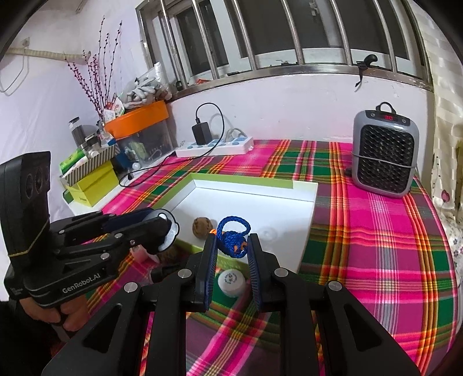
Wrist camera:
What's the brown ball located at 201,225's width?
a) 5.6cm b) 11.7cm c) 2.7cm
c
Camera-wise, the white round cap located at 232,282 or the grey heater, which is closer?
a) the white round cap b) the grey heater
a
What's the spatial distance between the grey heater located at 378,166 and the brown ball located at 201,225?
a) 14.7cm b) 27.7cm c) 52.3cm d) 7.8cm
b
